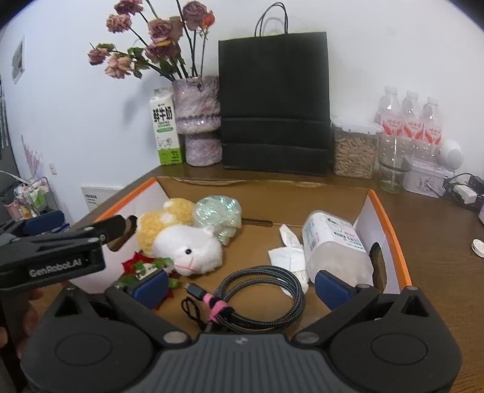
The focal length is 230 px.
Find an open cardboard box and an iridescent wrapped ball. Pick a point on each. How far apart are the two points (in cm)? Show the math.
Open cardboard box: at (387, 228), depth ≈ 19.2 cm
Iridescent wrapped ball: at (218, 212), depth ≈ 27.2 cm
Difference across the image ≈ 17.5 cm
Depth difference = 27.2 − 19.2 = 8.0 cm
Total distance = √(difference across the image² + depth difference²) = √(17.5² + 8.0²) = 19.2 cm
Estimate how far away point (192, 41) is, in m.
0.38
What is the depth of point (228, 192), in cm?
32.5
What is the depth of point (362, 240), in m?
0.25
